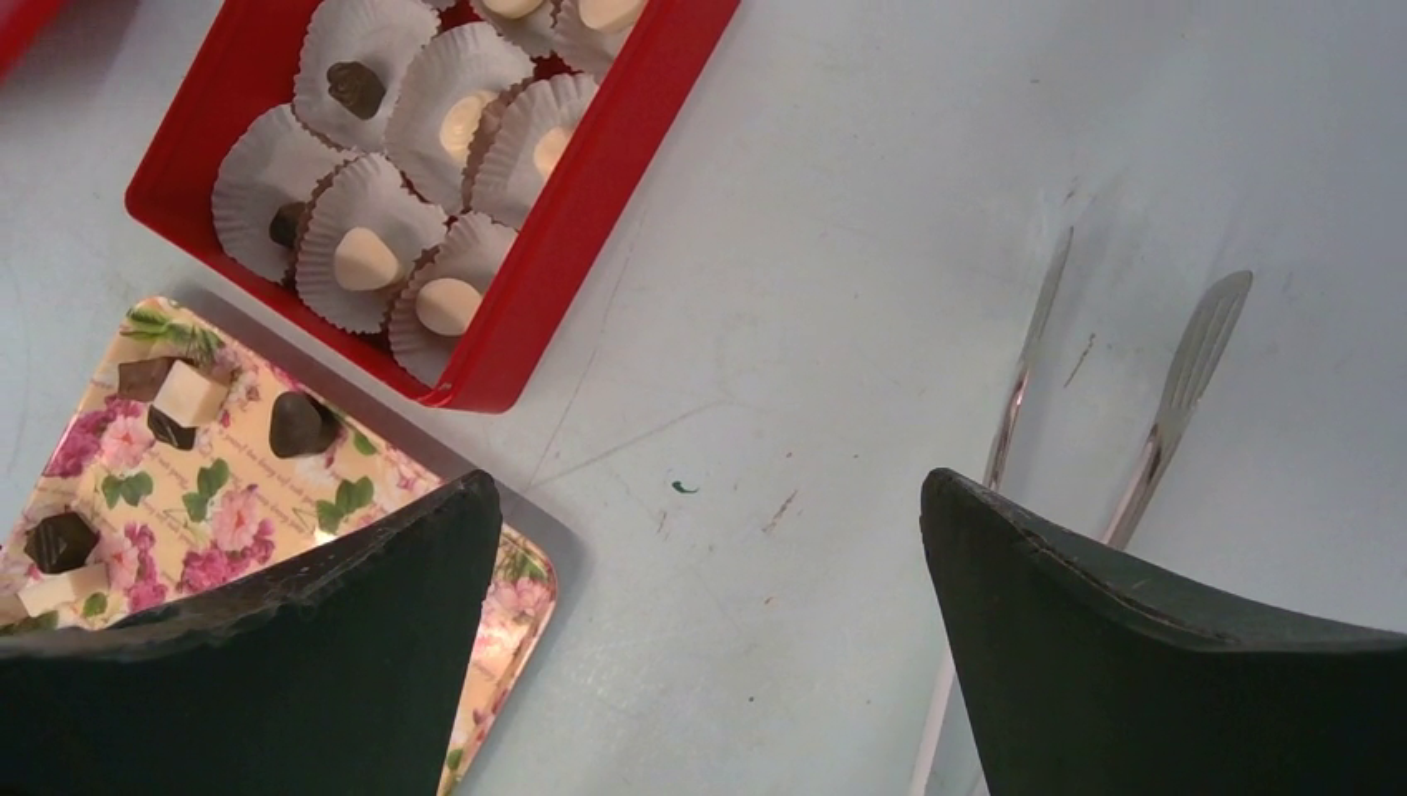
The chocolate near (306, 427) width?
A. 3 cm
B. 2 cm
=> A
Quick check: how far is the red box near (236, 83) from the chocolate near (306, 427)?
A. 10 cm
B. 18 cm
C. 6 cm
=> B
